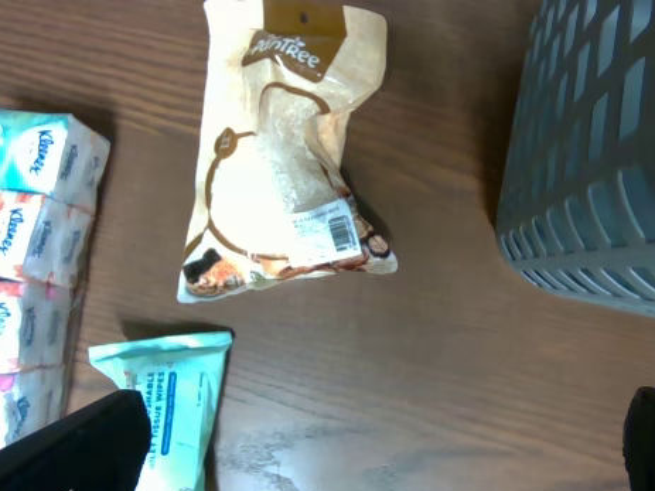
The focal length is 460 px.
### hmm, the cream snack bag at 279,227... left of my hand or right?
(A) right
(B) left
(B) left

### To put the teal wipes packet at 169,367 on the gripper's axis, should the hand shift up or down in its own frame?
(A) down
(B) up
(A) down

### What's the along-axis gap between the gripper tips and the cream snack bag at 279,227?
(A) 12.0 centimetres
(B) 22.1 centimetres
(B) 22.1 centimetres

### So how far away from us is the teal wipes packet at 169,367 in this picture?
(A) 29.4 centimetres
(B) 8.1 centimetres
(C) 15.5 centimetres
(A) 29.4 centimetres

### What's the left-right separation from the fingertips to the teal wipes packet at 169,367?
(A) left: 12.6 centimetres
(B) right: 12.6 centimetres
(A) left: 12.6 centimetres

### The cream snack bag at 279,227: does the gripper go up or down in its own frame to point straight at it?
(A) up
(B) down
(B) down

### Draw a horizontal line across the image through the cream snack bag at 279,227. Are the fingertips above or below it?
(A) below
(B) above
(A) below

